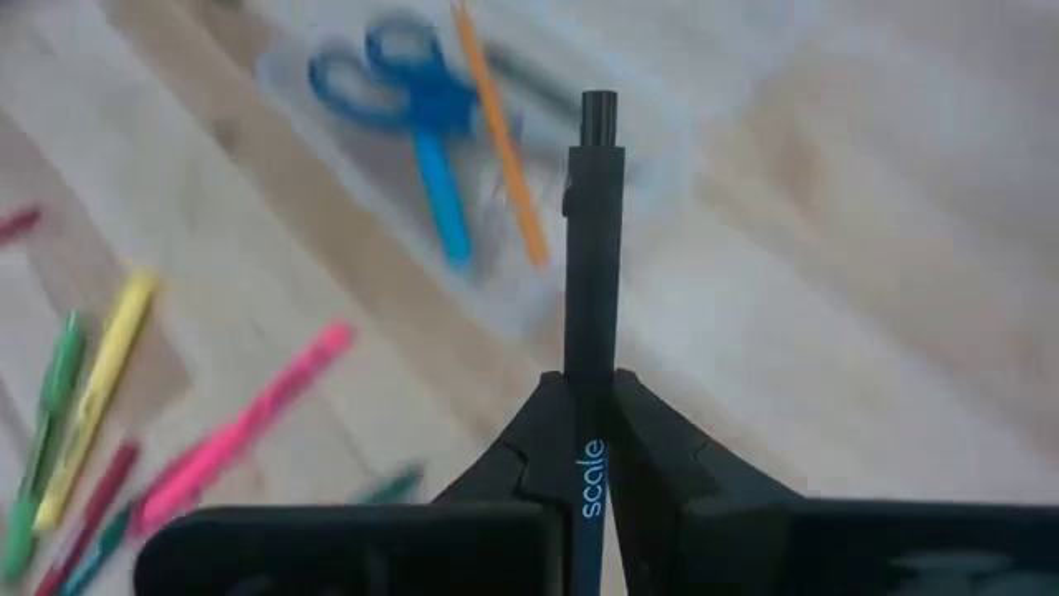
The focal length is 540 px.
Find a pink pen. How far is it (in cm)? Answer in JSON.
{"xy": [196, 469], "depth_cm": 25.4}
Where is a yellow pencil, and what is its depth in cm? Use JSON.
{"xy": [134, 298], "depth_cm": 29.3}
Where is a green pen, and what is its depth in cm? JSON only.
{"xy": [60, 378], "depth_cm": 28.7}
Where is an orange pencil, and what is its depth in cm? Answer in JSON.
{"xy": [465, 27], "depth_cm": 31.9}
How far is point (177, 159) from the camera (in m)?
0.330
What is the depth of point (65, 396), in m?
0.287
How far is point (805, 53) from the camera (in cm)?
27.1
